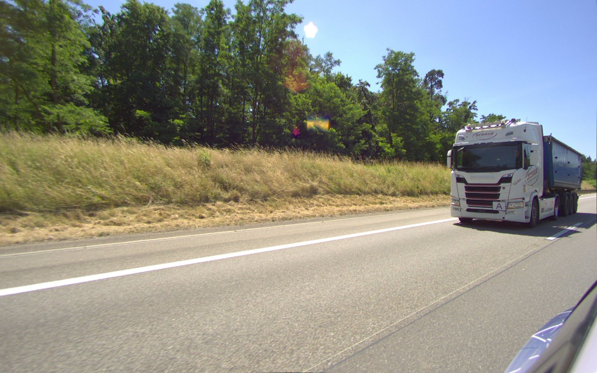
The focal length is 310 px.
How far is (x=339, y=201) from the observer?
52.8ft

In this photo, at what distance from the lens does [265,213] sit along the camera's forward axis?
41.2ft

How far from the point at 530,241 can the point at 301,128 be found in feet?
77.0

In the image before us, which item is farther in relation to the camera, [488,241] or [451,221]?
[451,221]

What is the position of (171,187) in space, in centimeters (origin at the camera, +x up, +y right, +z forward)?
(-18, -471, 1180)

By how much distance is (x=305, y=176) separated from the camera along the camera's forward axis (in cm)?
1698

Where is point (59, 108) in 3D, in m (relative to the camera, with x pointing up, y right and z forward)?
(4.23, -13.95, 18.30)

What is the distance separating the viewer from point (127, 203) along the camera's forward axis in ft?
34.8

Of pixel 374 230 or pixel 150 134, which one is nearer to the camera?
pixel 374 230

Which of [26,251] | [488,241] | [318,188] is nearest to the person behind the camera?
[26,251]

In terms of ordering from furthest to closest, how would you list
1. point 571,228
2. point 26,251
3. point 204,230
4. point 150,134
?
point 150,134 → point 571,228 → point 204,230 → point 26,251

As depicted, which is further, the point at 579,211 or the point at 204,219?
the point at 579,211

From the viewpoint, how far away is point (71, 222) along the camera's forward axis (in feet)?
29.5

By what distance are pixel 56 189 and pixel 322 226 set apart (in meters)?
8.58

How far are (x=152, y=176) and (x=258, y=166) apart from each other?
211 inches

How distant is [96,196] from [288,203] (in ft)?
24.3

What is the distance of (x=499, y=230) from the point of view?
9840mm

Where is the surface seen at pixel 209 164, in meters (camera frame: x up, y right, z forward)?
(0.82, -3.95, 14.35)

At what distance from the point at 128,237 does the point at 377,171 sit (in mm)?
17222

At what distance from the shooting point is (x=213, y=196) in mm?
12730

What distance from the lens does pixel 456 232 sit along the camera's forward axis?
9331 millimetres

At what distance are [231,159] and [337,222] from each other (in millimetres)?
6551

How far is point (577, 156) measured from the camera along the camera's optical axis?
15.9 m
